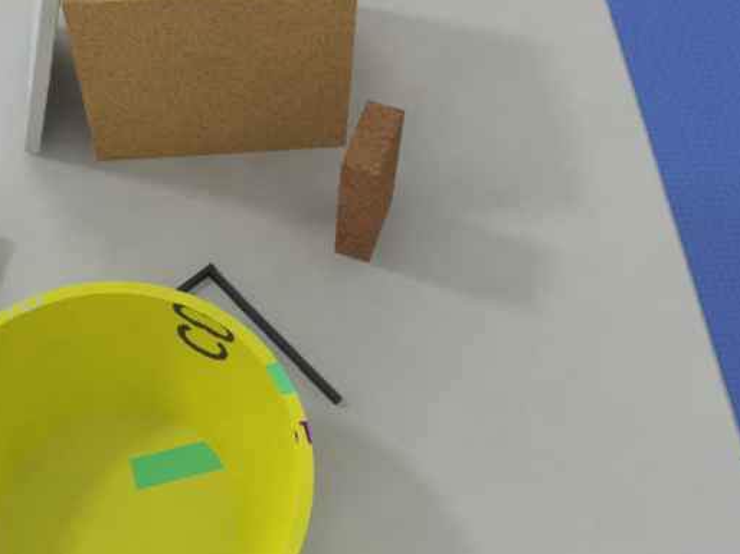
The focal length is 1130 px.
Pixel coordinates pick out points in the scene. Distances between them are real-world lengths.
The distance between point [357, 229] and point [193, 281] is 6.0 cm.
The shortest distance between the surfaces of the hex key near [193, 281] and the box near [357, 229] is 3.7 cm.
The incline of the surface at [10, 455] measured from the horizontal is 57°.
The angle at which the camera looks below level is 60°.
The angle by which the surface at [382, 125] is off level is 0°.
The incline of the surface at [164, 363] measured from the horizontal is 64°.
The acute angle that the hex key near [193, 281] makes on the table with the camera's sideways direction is 46°.
